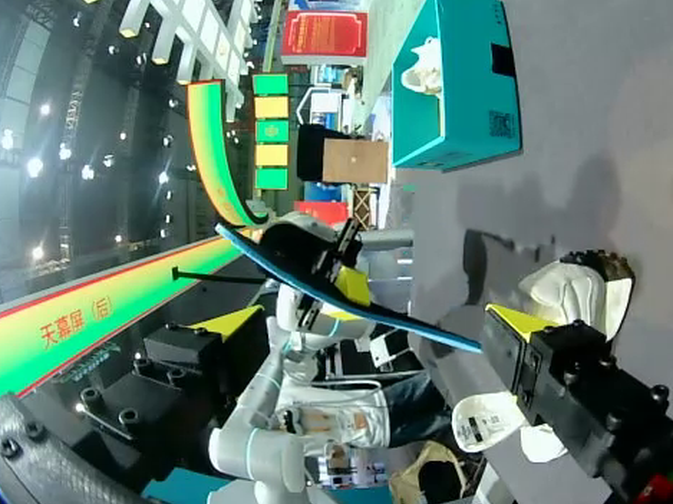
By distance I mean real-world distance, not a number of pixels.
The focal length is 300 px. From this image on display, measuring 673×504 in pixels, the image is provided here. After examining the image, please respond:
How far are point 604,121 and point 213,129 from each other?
7.935 m

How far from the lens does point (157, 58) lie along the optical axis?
499.9 cm

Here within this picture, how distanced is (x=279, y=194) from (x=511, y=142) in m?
8.009

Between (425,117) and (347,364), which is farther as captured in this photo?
(347,364)

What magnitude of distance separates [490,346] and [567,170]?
1.090 ft

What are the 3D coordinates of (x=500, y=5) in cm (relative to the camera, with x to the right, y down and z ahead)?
(28.6, -43.7, 35.1)

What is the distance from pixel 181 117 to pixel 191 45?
6.168ft

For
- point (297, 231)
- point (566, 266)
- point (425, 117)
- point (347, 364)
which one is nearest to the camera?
point (566, 266)

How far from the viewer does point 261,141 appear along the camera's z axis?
7.602 m

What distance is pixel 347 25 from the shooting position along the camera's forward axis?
19.642 ft

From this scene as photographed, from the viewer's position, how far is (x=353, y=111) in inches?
268.18

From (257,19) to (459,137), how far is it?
9555mm

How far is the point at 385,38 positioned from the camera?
446.4 cm

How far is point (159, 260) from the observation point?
6452 mm

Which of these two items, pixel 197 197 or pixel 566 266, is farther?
pixel 197 197

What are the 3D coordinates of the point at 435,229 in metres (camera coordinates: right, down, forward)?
(0.281, -0.062, 0.835)

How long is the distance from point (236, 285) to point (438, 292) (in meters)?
7.635

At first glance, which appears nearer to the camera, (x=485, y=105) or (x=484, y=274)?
(x=485, y=105)

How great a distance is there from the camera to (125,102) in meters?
4.691

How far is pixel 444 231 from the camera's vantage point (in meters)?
0.768

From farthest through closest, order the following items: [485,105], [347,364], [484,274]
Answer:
[347,364] → [484,274] → [485,105]

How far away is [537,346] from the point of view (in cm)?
7.3

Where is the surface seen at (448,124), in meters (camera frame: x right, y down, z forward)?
(0.158, -0.180, 0.384)
